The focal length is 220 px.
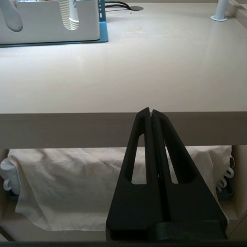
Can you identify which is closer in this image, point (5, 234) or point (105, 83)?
point (105, 83)

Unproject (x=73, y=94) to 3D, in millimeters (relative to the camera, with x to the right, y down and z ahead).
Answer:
(-94, -54, 429)

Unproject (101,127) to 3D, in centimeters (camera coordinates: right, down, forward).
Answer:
(-4.1, 0.8, 41.1)

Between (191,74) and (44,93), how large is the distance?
1.004 ft

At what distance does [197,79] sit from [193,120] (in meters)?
0.113

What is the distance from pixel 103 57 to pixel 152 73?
0.133 metres

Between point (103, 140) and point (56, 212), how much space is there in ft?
1.476

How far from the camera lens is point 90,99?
1.374ft

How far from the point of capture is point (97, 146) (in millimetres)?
450

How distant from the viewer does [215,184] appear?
0.740 m

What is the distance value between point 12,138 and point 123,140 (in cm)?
21.4

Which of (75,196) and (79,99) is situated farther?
(75,196)

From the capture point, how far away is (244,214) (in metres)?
0.709

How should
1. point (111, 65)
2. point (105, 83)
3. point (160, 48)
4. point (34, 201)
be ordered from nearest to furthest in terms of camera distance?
1. point (105, 83)
2. point (111, 65)
3. point (160, 48)
4. point (34, 201)

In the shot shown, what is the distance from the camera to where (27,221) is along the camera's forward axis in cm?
75.1

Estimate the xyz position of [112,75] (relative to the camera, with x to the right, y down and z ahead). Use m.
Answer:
(-0.022, -0.102, 0.478)

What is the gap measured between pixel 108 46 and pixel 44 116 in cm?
28.5

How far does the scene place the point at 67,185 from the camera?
73.4 centimetres

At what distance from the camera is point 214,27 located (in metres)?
0.687

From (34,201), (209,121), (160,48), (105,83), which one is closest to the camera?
(209,121)

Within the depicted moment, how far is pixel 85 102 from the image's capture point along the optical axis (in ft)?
1.350

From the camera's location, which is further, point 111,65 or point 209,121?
point 111,65

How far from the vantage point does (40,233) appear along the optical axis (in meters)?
0.783
